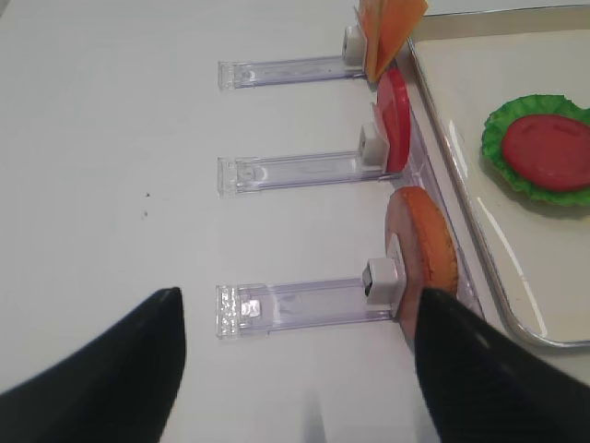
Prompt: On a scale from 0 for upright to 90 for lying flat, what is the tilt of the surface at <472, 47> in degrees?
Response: 88

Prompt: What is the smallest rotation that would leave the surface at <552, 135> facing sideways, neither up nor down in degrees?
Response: 87

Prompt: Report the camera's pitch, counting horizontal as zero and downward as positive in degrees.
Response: 57

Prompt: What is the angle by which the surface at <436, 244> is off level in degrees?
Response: 12

